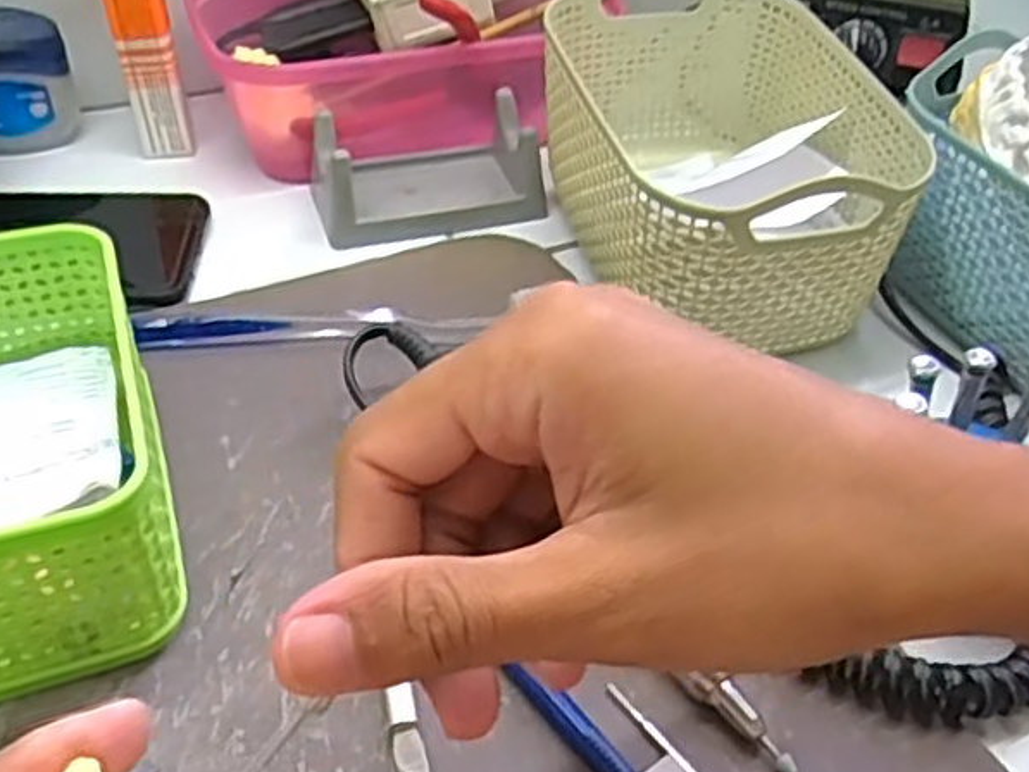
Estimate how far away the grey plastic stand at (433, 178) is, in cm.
47.2
